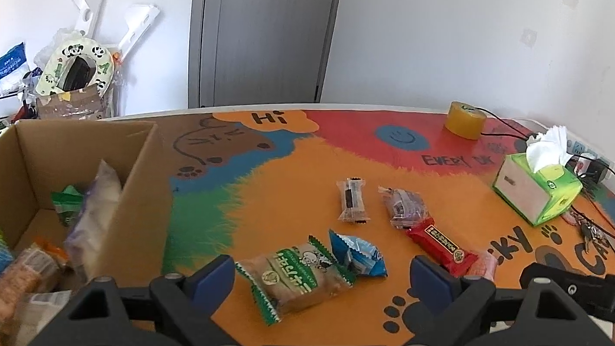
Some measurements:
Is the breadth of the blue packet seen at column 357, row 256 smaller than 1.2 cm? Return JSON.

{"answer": false}

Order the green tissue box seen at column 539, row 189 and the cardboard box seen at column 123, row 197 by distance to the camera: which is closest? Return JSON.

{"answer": "cardboard box"}

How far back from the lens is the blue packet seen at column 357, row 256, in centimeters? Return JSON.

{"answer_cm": 24.4}

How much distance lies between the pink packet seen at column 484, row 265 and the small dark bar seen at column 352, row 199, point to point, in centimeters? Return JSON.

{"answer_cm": 14.7}

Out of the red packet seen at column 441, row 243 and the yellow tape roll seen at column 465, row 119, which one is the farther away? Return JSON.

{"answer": "yellow tape roll"}

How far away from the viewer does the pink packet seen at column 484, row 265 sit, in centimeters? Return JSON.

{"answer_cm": 26.8}

